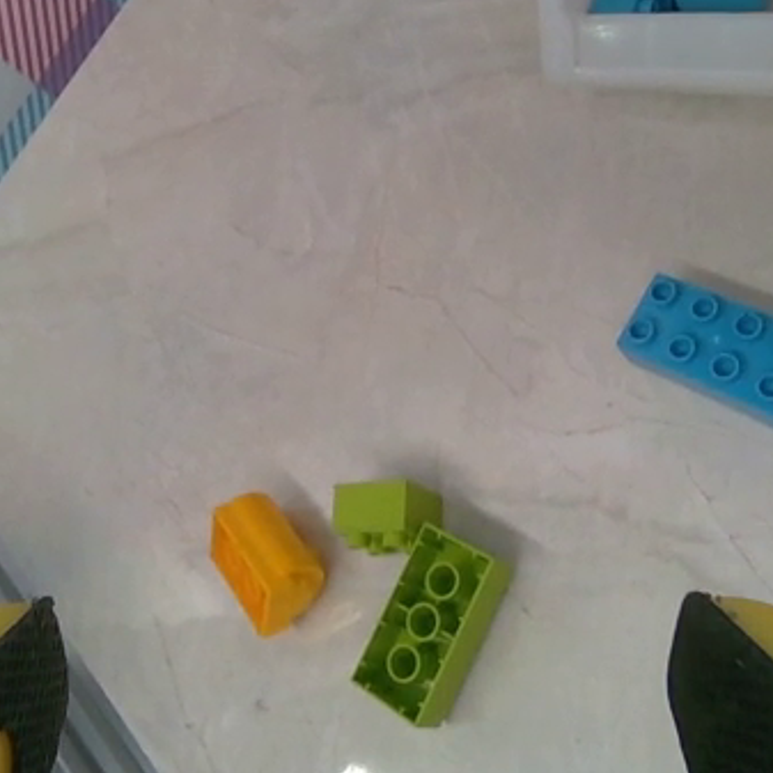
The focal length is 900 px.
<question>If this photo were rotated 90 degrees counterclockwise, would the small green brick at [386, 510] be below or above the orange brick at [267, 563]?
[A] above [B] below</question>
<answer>A</answer>
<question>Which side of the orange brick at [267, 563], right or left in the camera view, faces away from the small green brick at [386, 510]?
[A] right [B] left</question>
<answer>B</answer>
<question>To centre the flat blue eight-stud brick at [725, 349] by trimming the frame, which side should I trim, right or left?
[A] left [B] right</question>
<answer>A</answer>
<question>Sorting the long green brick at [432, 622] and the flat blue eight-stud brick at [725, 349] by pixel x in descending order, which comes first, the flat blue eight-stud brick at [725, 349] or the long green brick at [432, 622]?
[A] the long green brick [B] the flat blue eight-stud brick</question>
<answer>B</answer>
